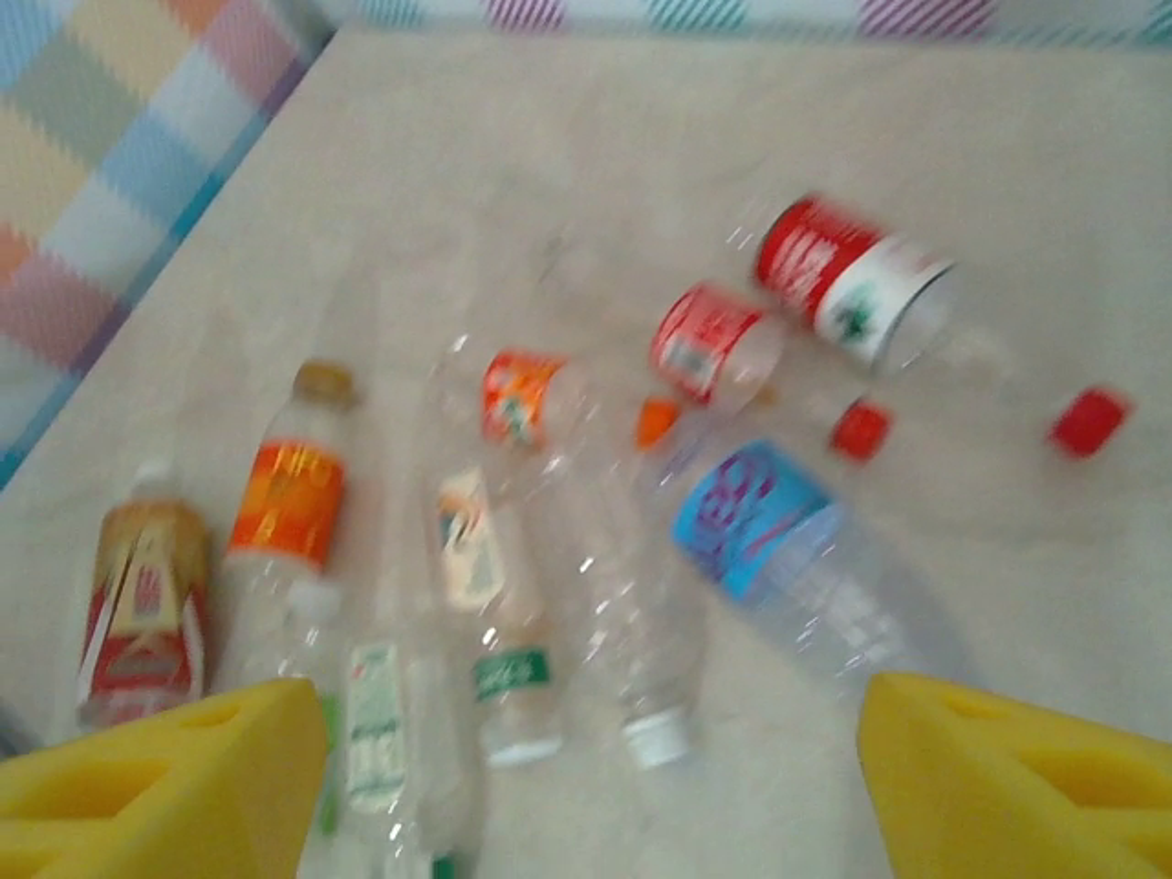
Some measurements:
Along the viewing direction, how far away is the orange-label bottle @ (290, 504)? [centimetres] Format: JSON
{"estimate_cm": 44.4}
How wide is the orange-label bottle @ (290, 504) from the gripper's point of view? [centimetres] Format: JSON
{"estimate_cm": 5.7}
